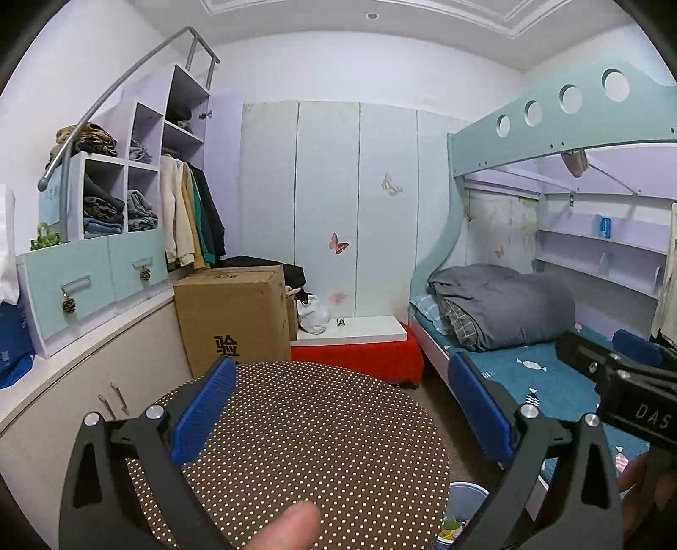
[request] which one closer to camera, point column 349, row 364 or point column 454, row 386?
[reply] point column 454, row 386
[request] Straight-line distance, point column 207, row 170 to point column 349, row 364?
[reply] 1.47m
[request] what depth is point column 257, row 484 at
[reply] 0.27m
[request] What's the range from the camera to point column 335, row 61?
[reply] 1.32m
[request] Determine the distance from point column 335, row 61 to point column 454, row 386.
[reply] 2.00m
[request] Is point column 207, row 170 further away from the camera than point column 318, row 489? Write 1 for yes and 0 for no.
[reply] 1
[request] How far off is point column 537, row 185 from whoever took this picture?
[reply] 1.53m
